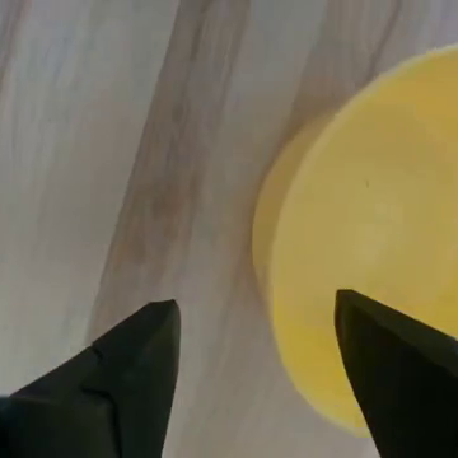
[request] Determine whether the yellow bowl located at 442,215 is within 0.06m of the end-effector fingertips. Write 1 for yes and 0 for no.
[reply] 0
